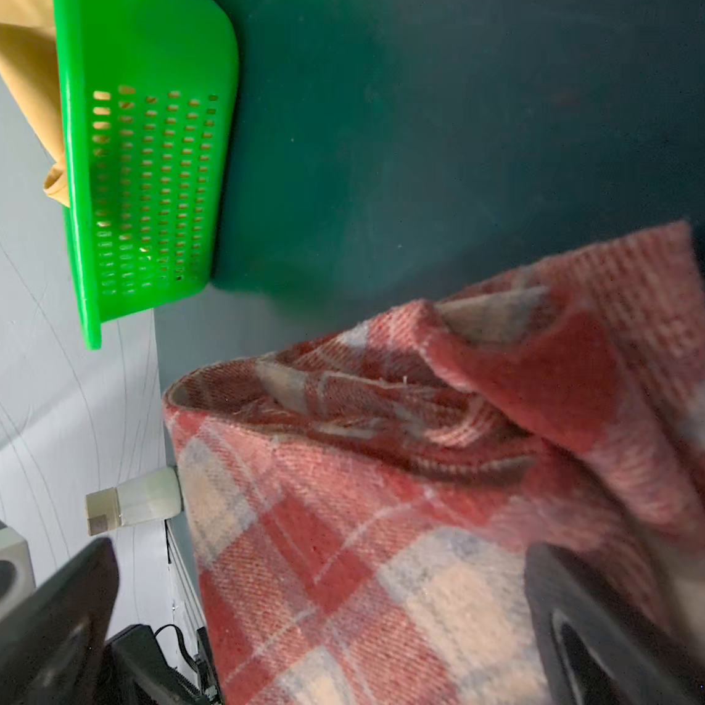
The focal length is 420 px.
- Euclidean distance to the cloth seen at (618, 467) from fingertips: 2.5 inches
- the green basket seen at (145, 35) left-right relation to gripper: left
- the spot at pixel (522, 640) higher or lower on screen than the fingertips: lower
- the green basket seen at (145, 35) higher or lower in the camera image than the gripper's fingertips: higher
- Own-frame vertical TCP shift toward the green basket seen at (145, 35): up
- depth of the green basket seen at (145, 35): 8.3 inches
